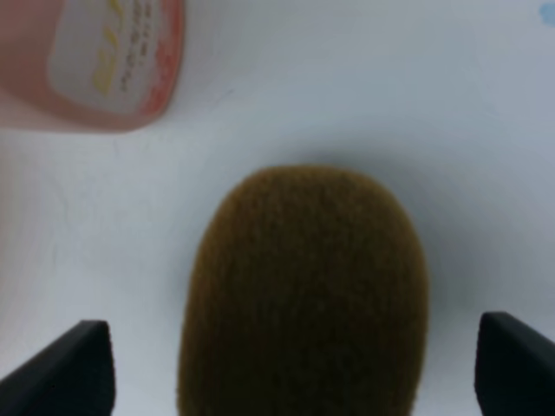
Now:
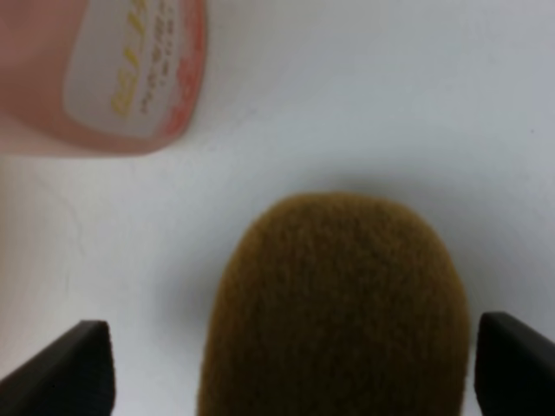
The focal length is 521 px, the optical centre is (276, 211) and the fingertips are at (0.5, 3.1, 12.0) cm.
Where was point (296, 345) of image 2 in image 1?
[266, 299]
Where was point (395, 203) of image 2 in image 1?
[361, 174]
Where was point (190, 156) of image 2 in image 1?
[170, 134]
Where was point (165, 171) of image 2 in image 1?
[146, 148]
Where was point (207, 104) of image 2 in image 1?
[186, 85]
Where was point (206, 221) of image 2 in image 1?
[187, 197]
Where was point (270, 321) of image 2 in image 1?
[243, 281]
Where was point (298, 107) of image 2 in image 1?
[273, 87]
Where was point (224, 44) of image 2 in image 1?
[202, 28]
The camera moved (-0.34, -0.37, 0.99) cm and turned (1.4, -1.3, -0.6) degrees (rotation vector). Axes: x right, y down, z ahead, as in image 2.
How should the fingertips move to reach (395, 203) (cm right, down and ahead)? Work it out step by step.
Same point in image 1: (361, 174)
Lens distortion: small, but the shift is too small to rely on once the turn is undone
Estimated depth ≈ 14.2 cm
Right of the camera = (x - centre x) * depth / focal length = (395 - 276) * 14.2 / 521 = 3.2 cm
Down from the camera = (y - centre y) * depth / focal length = (203 - 211) * 14.2 / 521 = -0.2 cm
From the fingertips = (right, down, depth) - fingertips = (3.2, -0.2, 14.2) - (0.5, 3.1, 12.0) = (2.7, -3.3, 2.2) cm
Would the fingertips close on that exact spot? no
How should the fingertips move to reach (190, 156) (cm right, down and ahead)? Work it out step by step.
Same point in image 1: (170, 134)
Lens distortion: small, but the shift is too small to rely on once the turn is undone
Estimated depth ≈ 14.7 cm
Right of the camera = (x - centre x) * depth / focal length = (190 - 276) * 14.7 / 521 = -2.4 cm
Down from the camera = (y - centre y) * depth / focal length = (156 - 211) * 14.7 / 521 = -1.6 cm
From the fingertips = (right, down, depth) - fingertips = (-2.4, -1.6, 14.7) - (0.5, 3.1, 12.0) = (-2.9, -4.7, 2.7) cm
Would the fingertips close on that exact spot? no
